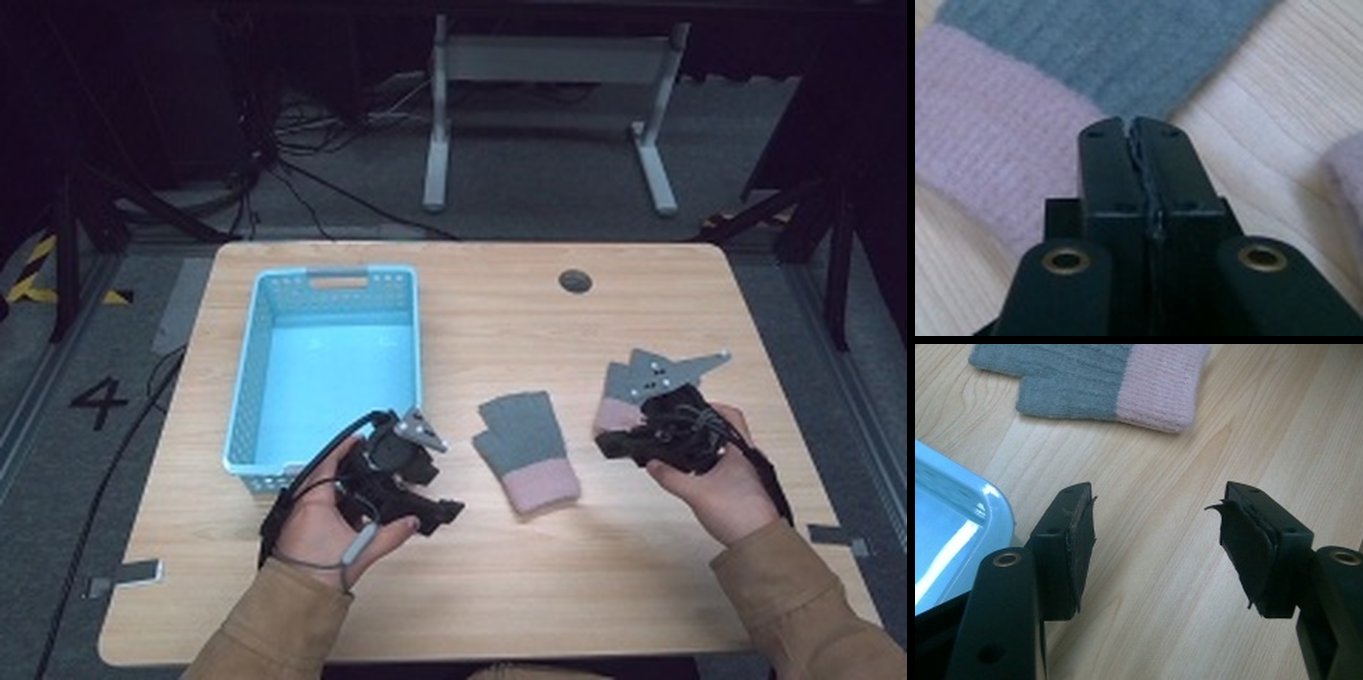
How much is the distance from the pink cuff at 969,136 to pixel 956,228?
approx. 0.030 meters
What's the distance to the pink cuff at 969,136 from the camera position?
approx. 0.180 meters
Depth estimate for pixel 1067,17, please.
approx. 0.199 meters
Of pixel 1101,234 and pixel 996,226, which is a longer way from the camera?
pixel 996,226
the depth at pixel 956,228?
approx. 0.182 meters
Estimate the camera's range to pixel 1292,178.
approx. 0.190 meters
